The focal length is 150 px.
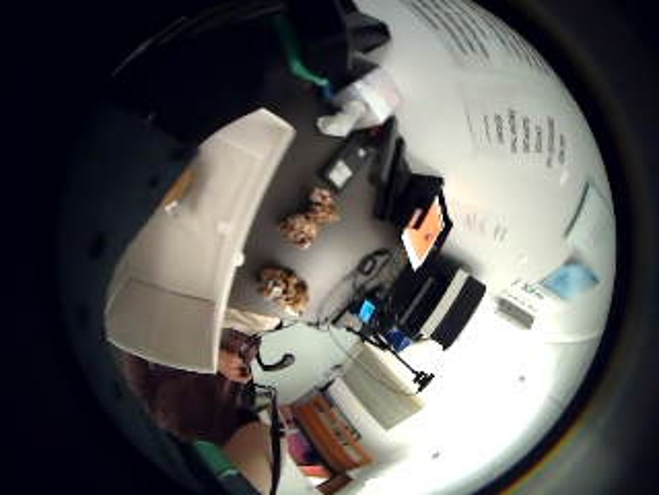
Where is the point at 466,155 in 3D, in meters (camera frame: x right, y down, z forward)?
(0.387, -0.243, 0.328)

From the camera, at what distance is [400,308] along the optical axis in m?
1.016

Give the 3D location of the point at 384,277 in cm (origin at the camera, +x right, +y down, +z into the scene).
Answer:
(23.8, 18.6, 71.3)

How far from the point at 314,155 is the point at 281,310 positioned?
0.469 m

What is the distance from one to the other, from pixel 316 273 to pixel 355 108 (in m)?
0.475

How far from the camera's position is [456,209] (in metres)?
0.570

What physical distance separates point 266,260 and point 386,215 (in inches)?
15.81

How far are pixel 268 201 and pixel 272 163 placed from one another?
192mm

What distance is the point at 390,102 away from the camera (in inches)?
11.45

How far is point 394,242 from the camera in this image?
2.196 ft

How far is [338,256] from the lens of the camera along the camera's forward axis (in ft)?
1.713

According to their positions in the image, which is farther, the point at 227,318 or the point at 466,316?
the point at 466,316

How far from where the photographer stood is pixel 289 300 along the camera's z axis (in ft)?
1.237

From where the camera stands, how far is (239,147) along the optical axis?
20.9cm

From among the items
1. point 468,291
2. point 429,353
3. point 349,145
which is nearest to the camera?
point 349,145

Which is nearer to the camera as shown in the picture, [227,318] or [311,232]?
[311,232]

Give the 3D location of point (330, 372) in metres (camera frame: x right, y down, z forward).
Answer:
(-0.072, 2.488, 2.310)

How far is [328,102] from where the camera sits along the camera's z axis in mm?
323

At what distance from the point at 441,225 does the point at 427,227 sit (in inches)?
6.19

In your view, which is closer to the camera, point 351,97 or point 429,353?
point 351,97

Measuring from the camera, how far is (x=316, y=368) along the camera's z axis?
6.576 ft

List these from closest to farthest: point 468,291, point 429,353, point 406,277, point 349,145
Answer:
point 349,145 < point 468,291 < point 406,277 < point 429,353

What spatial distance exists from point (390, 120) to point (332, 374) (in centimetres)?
352.7
